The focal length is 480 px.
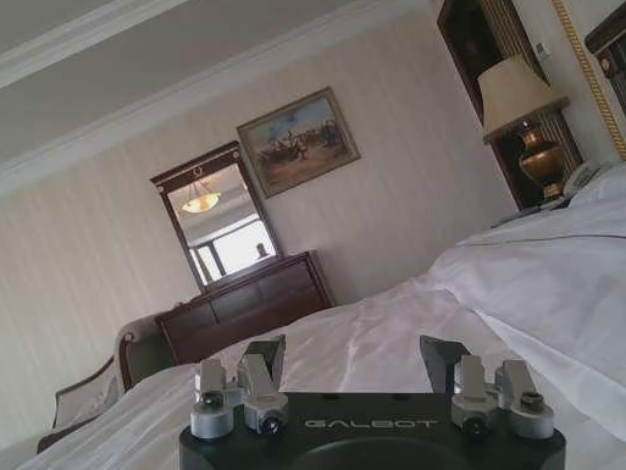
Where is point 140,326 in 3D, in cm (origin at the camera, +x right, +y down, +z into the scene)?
(-113.1, 60.4, 317.7)

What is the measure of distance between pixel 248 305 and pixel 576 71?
7.686 ft

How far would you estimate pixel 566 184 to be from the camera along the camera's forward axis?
2.070 meters

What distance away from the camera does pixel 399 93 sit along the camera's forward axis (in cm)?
367.5

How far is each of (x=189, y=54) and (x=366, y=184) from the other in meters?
1.592

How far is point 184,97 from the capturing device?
12.570 ft

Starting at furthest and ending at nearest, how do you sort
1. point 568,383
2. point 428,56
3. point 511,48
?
point 428,56 → point 511,48 → point 568,383

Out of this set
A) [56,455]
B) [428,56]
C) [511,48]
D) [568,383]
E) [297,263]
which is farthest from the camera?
[428,56]

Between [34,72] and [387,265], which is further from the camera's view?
[387,265]

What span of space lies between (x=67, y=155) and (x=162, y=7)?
5.521 feet

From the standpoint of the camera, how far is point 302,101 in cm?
374.1

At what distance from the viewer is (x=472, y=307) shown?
30.32 inches

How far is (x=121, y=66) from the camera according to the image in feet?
10.616

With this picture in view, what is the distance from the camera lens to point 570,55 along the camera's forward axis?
2127mm

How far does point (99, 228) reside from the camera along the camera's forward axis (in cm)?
386.8

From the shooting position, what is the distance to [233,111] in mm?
3795

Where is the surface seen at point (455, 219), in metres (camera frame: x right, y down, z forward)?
(1.091, -0.121, 3.618)

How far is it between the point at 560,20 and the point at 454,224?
1.771 meters

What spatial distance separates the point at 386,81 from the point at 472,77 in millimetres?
645

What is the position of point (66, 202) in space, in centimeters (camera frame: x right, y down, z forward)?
(-197.4, -26.4, 389.5)

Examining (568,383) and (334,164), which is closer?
(568,383)

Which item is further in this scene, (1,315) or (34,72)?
(1,315)

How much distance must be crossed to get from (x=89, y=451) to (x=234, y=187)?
2.884 metres
